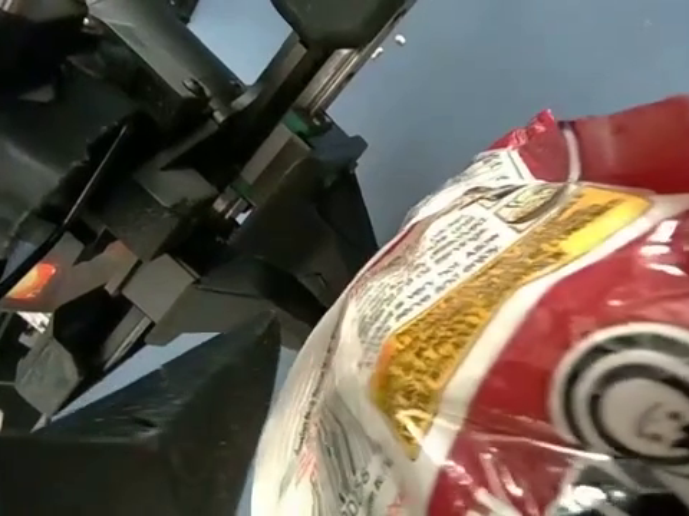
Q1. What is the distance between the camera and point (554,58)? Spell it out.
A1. sixteen centimetres

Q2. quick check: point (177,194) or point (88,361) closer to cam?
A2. point (177,194)

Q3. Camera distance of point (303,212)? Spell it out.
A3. fourteen centimetres

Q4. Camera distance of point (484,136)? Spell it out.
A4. seventeen centimetres

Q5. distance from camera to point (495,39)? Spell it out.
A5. eighteen centimetres

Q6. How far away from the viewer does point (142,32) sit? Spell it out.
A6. thirteen centimetres

